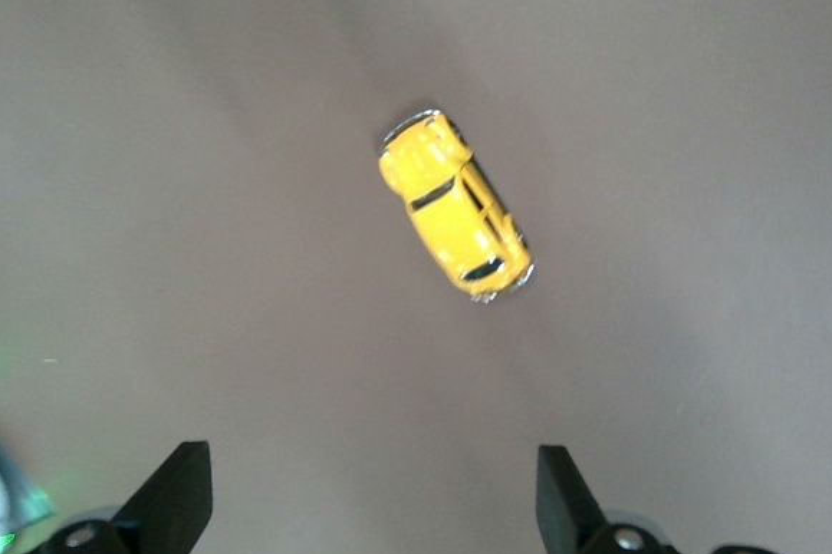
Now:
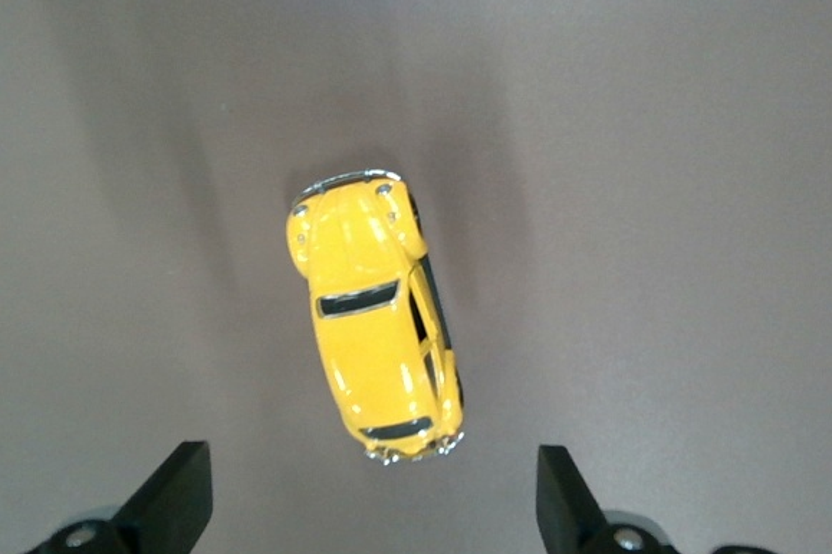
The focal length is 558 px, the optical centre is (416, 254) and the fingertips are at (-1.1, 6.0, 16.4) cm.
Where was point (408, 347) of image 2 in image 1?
[471, 216]
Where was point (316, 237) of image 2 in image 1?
[398, 166]
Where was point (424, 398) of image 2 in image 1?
[493, 247]
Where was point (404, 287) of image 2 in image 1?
[458, 179]
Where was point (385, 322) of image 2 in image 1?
[452, 203]
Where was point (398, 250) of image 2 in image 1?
[449, 158]
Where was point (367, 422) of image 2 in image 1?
[461, 271]
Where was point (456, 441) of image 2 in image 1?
[529, 273]
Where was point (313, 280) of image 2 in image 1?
[404, 193]
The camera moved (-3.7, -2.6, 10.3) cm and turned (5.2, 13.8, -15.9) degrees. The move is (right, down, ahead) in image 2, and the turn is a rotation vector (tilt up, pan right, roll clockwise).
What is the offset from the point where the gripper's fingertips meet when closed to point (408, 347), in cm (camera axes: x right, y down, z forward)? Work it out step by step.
In image 1: (471, 216)
Lens distortion: small
With the camera's turn undone = (471, 216) rotated by (-5.2, -13.8, 15.9) degrees = (339, 264)
Disparity in y = 264 - 347 = -83 px
Pixels from centre = 264 - 254 = 10 px
Depth = (focal length · move down - pixels from centre · move ahead) / disparity = (558 · (-2.6) - 10 · 10.3) / (-83) = (-1450.8 - 103) / (-83) = -1553.8 / (-83) = 18.7 cm
Right of the camera = (x - centre x) · depth / focal length = (408 - 416) · 18.7 / 558 = -0.3 cm
Down from the camera = (y - centre y) · depth / focal length = (347 - 254) · 18.7 / 558 = 3.1 cm
Offset = (right, down, depth) - fingertips = (-0.3, 3.1, 18.7) - (-1.1, 6.0, 16.4) = (0.8, -2.9, 2.3) cm
Between the fingers? no
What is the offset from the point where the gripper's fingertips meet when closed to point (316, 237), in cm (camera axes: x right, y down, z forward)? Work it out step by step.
In image 1: (398, 166)
Lens distortion: small
With the camera's turn undone = (398, 166) rotated by (-5.2, -13.8, 15.9) degrees = (281, 194)
Disparity in y = 194 - 237 = -43 px
Pixels from centre = 194 - 254 = -60 px
Depth = (focal length · move down - pixels from centre · move ahead) / disparity = (558 · (-2.6) - (-60) · 10.3) / (-43) = (-1450.8 - (-618)) / (-43) = -832.8 / (-43) = 19.4 cm
Right of the camera = (x - centre x) · depth / focal length = (316 - 416) · 19.4 / 558 = -3.5 cm
Down from the camera = (y - centre y) · depth / focal length = (237 - 254) · 19.4 / 558 = -0.6 cm
Offset = (right, down, depth) - fingertips = (-3.5, -0.6, 19.4) - (-1.1, 6.0, 16.4) = (-2.4, -6.6, 3.0) cm
Between the fingers? no
